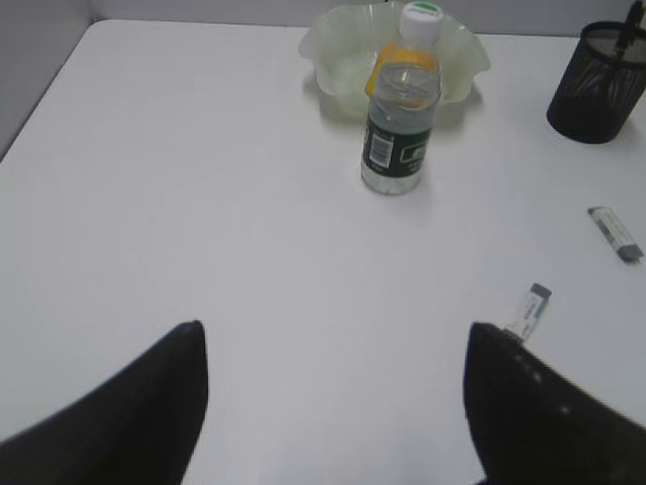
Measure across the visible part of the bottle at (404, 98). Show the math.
Actual span ≈ 5.6 cm
Edges: (371, 96), (438, 100)
Span in pixels = sqrt((438 - 371)^2 + (100 - 96)^2) = 67 px
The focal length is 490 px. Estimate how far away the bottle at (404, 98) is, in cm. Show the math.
Depth = focal length * actual span / span in pixels = 490 * 5.6 / 67 = 41.0 cm
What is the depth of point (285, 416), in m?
0.337
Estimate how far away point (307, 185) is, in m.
0.482
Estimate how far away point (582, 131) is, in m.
0.530
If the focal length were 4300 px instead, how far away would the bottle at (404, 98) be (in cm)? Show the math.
Depth = focal length * actual span / span in pixels = 4300 * 5.6 / 67 = 359.4 cm
